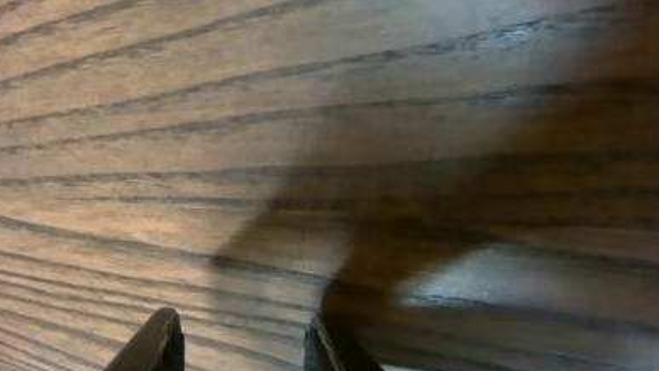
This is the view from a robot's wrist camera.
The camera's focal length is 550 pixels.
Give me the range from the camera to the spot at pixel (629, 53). 6.5 cm
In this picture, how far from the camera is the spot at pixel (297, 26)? 7.7 cm
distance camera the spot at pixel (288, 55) 8.0 cm
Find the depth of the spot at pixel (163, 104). 9.3 cm
